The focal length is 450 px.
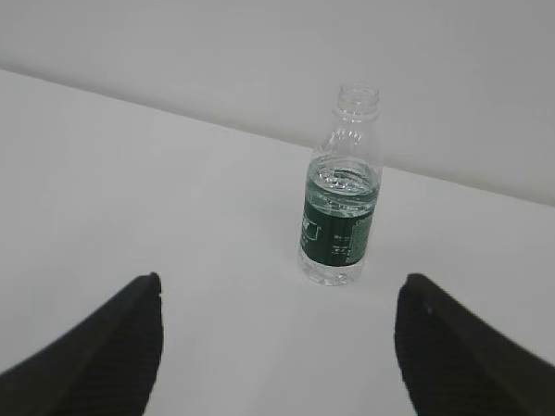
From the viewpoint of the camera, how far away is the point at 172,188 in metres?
0.509

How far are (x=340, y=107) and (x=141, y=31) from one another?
415 millimetres

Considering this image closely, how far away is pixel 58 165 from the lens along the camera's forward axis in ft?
1.739

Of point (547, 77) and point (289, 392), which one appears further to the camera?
point (547, 77)

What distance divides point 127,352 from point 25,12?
2.441 ft

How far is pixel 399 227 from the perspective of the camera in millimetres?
482

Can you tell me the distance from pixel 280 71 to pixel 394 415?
424mm

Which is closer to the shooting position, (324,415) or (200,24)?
(324,415)

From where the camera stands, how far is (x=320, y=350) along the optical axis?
1.152 feet

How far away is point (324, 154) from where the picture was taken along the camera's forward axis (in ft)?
1.146

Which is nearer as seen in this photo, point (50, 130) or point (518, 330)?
point (518, 330)

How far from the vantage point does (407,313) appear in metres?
0.110

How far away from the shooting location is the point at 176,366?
335 millimetres

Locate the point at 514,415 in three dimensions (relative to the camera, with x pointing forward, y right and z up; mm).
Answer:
(64, 33, -29)

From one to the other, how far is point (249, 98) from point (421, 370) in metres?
0.558

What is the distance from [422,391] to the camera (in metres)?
0.103

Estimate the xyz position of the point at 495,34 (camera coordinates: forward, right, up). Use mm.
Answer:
(470, 226, 180)
